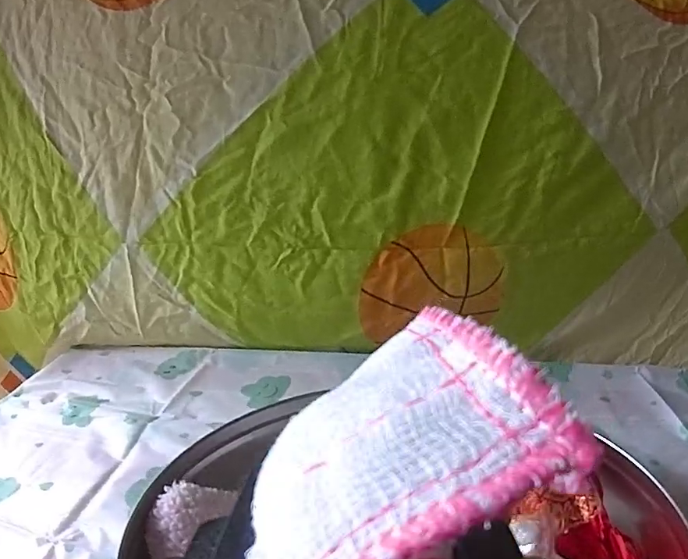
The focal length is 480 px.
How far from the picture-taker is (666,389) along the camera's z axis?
0.419 meters

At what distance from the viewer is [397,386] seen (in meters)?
0.097

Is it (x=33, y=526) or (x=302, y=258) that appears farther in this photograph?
(x=302, y=258)

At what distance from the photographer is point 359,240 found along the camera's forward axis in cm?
44.9

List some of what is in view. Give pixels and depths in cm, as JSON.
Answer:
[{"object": "pink cloth", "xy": [406, 490], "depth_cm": 7.2}, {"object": "tin", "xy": [679, 529], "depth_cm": 16.2}]

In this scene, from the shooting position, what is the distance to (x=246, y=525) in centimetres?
8.7

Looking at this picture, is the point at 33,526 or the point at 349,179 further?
the point at 349,179

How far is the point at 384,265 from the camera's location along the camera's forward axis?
0.456 metres

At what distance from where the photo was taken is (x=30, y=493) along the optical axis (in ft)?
0.885

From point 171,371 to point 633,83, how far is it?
0.560 meters

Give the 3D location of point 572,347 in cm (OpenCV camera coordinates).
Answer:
(25.6, 6.9, 48.5)

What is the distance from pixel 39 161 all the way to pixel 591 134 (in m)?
0.570

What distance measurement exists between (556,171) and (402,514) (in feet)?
1.375

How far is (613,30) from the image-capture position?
14.50 inches

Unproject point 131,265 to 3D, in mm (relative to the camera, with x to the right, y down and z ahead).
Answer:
(-226, -22, 475)

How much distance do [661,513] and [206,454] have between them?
9.85 inches

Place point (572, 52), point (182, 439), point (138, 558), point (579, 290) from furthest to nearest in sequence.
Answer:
1. point (579, 290)
2. point (572, 52)
3. point (182, 439)
4. point (138, 558)

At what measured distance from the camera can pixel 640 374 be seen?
0.450 meters
